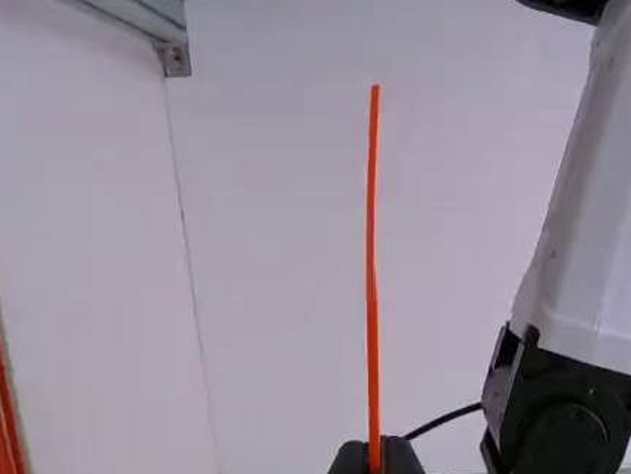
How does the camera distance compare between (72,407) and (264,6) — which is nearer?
(72,407)

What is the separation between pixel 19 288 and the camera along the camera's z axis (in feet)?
1.599

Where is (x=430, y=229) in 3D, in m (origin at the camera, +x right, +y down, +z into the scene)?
(0.163, -0.010, 0.800)

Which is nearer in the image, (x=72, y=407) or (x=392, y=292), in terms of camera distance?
(x=72, y=407)

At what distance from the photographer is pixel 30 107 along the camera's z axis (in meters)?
0.521

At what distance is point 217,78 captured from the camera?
816 millimetres

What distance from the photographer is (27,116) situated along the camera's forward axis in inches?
20.31

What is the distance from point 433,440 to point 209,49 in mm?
651

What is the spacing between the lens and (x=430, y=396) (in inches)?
32.90

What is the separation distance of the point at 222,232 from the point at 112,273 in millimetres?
227

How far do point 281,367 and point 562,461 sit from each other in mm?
648

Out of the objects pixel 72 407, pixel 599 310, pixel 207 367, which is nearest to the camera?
pixel 599 310

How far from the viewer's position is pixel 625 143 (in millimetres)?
243

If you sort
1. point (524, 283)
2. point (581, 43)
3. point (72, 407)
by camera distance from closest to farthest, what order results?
point (524, 283), point (72, 407), point (581, 43)

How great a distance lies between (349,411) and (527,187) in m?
0.419

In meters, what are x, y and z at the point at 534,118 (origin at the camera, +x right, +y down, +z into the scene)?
(0.298, -0.162, 0.760)

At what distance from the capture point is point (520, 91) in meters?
0.759

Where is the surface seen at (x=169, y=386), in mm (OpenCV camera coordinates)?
(-185, 192, 752)

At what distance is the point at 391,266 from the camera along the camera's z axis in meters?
0.815

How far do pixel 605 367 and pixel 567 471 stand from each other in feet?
0.161

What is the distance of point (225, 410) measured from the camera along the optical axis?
2.893 feet

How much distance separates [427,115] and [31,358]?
1.805ft

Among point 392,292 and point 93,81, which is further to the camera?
point 392,292
